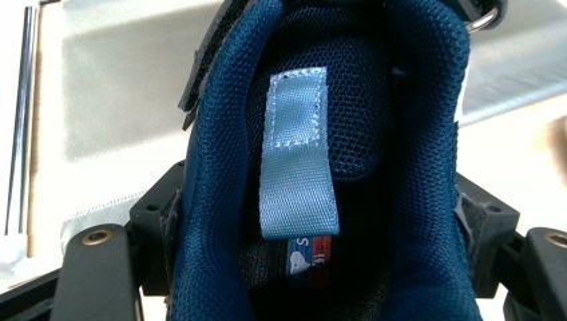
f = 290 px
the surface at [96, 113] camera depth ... 21.4cm
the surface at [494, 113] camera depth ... 21.1cm
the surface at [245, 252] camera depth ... 7.6cm
